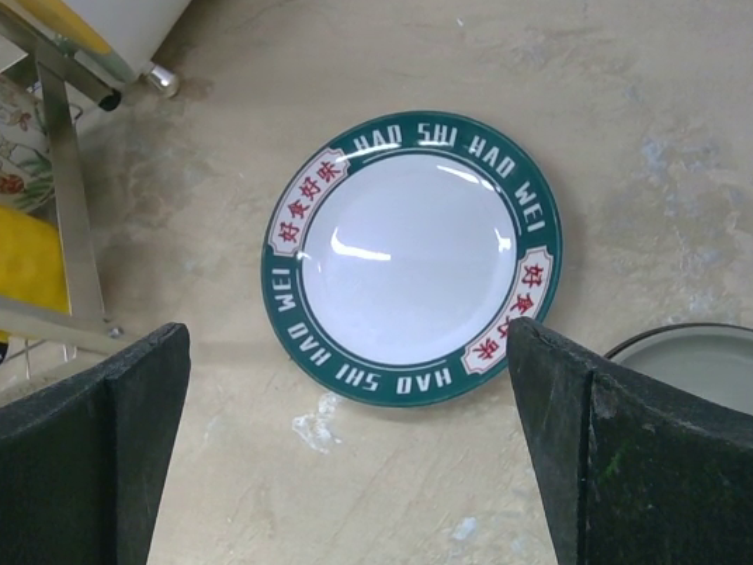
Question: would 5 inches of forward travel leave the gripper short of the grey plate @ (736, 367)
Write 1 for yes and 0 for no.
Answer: 0

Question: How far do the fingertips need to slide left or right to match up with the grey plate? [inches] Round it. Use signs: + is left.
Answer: -8

